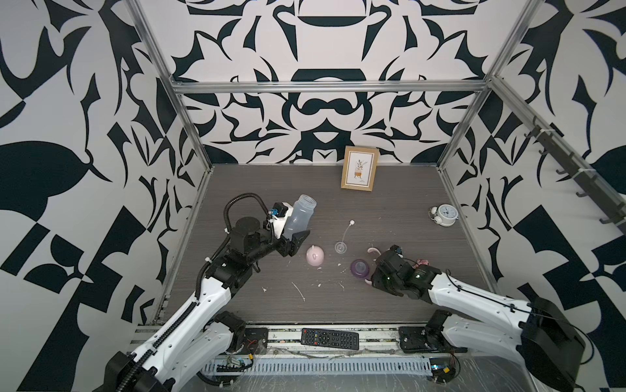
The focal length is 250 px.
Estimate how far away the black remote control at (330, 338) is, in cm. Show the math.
Opposite edges: (300, 336), (360, 341)
Actual span ≈ 18.1 cm
Span in pixels = √((360 − 300)² + (341 − 336)²) = 60 px
Distance from the camera = focal length × actual span ÷ span in pixels = 250 × 18.1 ÷ 60 = 75.4 cm
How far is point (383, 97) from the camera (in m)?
1.001
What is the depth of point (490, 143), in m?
0.942
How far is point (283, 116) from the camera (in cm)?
106.9
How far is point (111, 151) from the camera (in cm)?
70.0
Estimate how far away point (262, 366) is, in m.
0.717
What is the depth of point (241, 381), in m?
0.691
